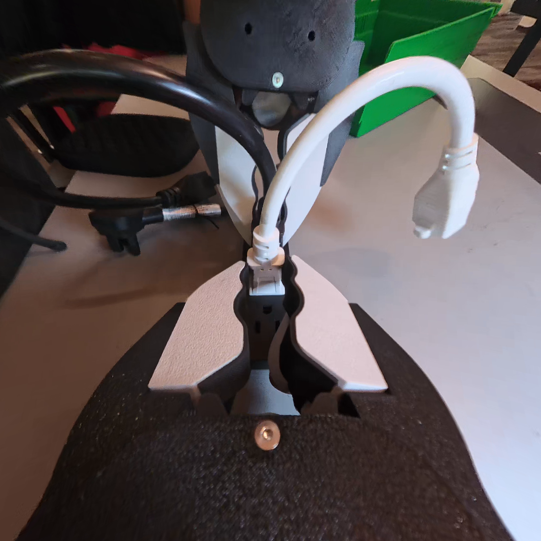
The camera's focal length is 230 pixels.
The depth of the spot at pixel [321, 280] is 105 millimeters.
The depth of the spot at pixel [444, 110] is 372 millimeters.
The depth of the spot at pixel [513, 245] is 216 millimeters.
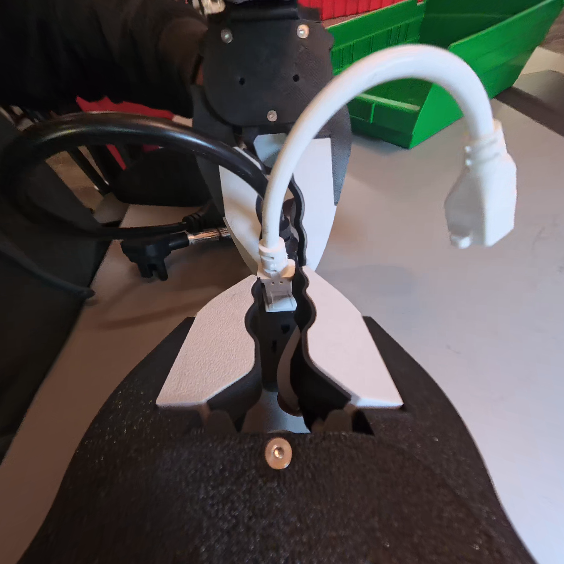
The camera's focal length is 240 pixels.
The depth of the spot at pixel [525, 463] is 124 millimeters.
The depth of the spot at pixel [40, 383] is 186 millimeters.
The depth of the spot at pixel [0, 475] is 152 millimeters.
